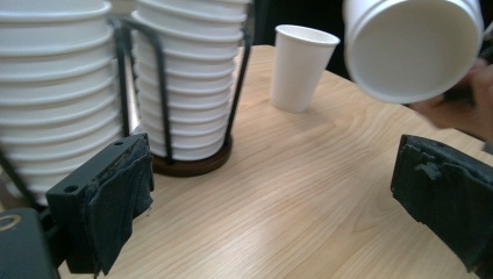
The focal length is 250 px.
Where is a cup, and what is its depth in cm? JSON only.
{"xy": [305, 44], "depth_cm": 31.8}
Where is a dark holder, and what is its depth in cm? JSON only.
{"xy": [170, 166], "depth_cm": 23.4}
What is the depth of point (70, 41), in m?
0.131
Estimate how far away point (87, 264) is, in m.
0.063
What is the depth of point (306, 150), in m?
0.309
